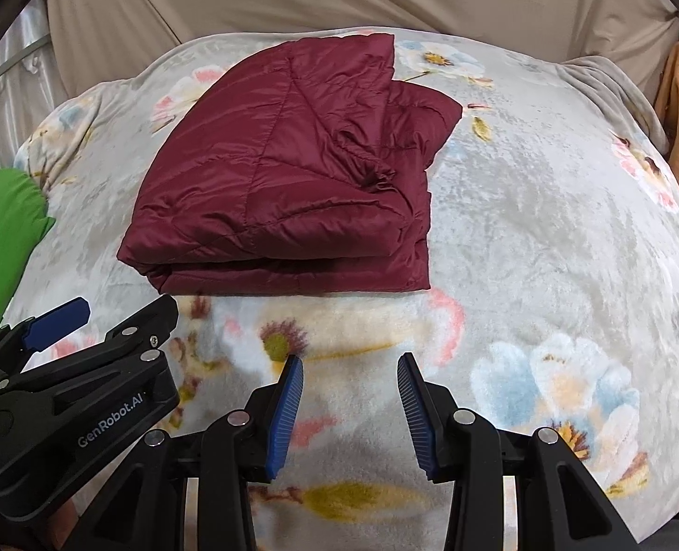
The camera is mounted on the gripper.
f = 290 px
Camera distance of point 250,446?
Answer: approximately 6.8 centimetres
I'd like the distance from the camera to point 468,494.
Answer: approximately 4.5 centimetres
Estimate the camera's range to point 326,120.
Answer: approximately 19.2 centimetres
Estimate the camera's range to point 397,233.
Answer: approximately 15.2 centimetres
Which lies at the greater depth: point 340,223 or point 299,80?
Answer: point 299,80
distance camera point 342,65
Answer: approximately 19.9 centimetres
